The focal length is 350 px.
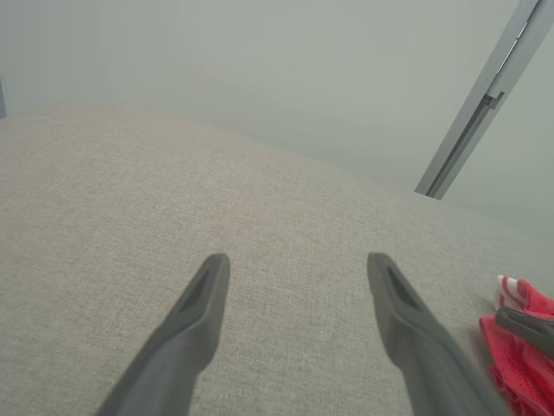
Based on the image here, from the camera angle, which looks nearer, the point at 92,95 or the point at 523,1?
the point at 523,1

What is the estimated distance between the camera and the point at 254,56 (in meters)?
0.692

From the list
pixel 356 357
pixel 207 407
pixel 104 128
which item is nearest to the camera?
pixel 207 407

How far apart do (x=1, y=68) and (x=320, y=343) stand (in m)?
0.916

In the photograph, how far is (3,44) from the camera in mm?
749

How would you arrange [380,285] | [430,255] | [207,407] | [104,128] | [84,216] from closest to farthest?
1. [380,285]
2. [207,407]
3. [84,216]
4. [430,255]
5. [104,128]

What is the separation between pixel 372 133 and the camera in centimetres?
72.9

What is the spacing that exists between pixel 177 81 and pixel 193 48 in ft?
0.242

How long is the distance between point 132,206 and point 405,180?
642mm

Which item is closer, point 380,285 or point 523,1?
point 380,285

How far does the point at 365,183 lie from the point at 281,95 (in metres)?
0.360

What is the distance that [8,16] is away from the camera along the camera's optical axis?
28.35 inches

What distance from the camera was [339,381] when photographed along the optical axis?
0.183 meters

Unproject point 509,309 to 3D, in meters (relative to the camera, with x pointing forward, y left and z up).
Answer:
(0.213, -0.156, -0.068)

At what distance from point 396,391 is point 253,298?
0.334 ft

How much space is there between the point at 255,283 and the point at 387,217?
0.187 meters

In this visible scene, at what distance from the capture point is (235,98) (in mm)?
738

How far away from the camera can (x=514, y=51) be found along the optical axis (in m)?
0.625

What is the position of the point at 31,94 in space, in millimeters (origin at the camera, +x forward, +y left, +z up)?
(798, 529, 243)

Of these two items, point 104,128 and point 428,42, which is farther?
point 428,42

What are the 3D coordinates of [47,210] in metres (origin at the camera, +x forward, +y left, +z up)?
(0.245, 0.155, -0.002)

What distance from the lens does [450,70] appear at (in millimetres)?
652

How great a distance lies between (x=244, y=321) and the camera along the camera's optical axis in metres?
0.203
